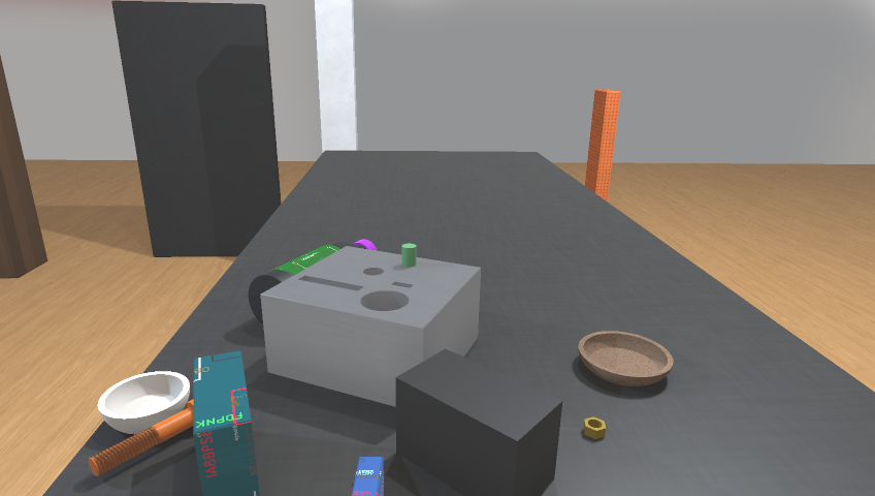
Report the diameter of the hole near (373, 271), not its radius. 1.7 centimetres
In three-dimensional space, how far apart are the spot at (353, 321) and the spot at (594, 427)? 17.6 centimetres
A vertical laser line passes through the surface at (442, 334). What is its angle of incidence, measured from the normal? 90°
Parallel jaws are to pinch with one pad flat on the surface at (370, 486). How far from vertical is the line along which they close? 0°
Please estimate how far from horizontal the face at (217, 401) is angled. 0°
